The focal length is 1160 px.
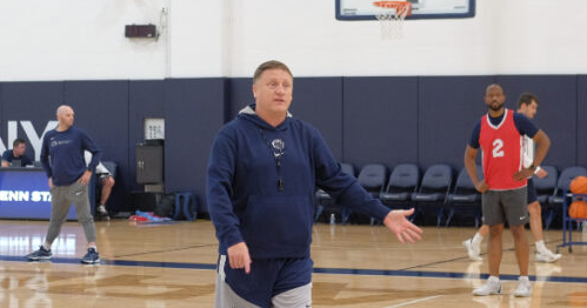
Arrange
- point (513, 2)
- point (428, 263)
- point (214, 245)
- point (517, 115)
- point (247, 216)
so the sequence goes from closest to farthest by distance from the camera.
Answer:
point (247, 216)
point (517, 115)
point (428, 263)
point (214, 245)
point (513, 2)

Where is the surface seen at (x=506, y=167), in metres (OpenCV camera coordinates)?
(1.92, 0.12, 10.47)

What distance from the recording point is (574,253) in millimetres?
14933

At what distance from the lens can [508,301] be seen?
10.2 m

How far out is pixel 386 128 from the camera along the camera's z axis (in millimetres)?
19743

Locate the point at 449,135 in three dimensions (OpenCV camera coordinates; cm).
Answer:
(260, -30, 1932)

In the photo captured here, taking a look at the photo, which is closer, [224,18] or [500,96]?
[500,96]

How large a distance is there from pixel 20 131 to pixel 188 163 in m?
3.58

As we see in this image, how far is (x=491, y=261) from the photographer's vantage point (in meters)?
10.6

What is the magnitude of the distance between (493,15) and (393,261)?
661 cm

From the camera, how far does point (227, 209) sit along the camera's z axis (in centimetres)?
525

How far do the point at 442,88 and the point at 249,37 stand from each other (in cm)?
357

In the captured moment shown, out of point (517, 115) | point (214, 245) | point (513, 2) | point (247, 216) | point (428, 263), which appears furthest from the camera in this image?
point (513, 2)

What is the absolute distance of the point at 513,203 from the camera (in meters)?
10.5

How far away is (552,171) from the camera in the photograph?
59.8 ft

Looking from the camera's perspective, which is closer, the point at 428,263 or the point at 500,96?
the point at 500,96

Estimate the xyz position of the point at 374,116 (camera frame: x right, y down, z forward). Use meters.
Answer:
(1.38, -0.63, 19.78)

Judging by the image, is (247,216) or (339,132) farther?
(339,132)

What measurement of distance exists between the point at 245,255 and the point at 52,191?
902 cm

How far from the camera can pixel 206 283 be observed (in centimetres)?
1158

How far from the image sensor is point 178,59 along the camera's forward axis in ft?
67.4

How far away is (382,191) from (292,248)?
45.8 feet

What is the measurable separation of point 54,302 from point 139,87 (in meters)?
11.3
